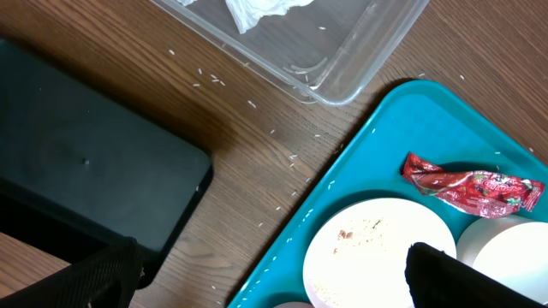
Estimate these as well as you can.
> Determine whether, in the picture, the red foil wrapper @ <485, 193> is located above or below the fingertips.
above
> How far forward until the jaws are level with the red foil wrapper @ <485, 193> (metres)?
0.182 metres
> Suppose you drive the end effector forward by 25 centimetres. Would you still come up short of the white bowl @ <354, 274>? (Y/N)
N
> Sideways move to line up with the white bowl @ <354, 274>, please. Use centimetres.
right: 10.1 centimetres
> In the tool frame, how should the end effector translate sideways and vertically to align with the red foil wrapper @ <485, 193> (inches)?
right: 9.1 inches and down: 3.9 inches
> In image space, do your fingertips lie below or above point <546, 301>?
above
